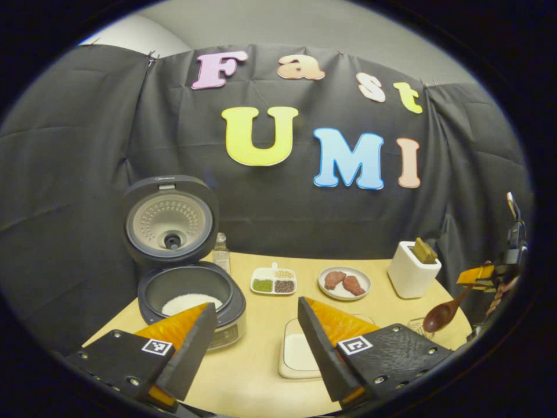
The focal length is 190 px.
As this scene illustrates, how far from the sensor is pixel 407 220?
3.004ft

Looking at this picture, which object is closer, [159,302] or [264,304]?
[159,302]

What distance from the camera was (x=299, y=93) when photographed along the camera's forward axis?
2.500 ft

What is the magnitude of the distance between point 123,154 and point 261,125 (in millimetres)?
741

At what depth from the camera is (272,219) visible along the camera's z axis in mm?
905

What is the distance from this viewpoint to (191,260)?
1.511 ft

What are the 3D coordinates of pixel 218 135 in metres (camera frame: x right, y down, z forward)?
(-0.278, -0.404, 0.792)

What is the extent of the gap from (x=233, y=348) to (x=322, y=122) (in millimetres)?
1048

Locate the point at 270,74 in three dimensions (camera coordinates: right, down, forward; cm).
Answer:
(-1.1, -80.8, 73.1)

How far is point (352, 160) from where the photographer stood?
843 millimetres

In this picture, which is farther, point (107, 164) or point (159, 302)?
point (107, 164)

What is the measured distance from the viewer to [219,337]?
27.9 cm

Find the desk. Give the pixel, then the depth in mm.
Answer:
(256, 325), 435 mm

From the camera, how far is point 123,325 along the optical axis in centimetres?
28.4

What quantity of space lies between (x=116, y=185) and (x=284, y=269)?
0.939 meters

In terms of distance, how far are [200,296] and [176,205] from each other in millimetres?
320

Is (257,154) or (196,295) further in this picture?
(257,154)

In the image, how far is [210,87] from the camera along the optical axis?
2.401ft
